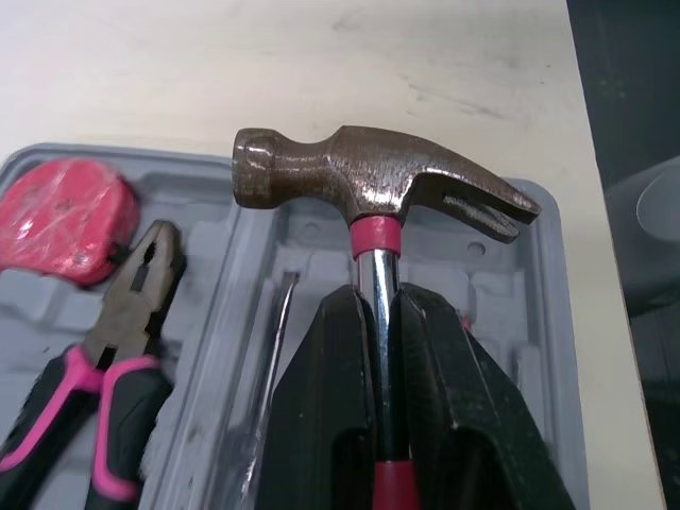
**Question:** Tell me how far it is between the point at column 346, row 107 and the hammer at column 372, row 185.
**Answer:** 141mm

**Question:** Distance from camera to the point at column 346, row 107: does it exceed 400mm? True or false?
**Answer:** False

**Question:** For this image, determine the depth of the point at column 23, row 396.
**Answer:** 146mm

**Question:** distance the point at column 172, row 317 and the point at column 43, row 360
**Answer:** 56mm

**Question:** Of the point at column 102, row 239 and the hammer at column 372, row 185, which is a longer way from the camera?
**Answer:** The point at column 102, row 239

**Question:** Give me the direct distance from the point at column 257, row 236 to the point at column 102, row 239.
**Answer:** 65mm

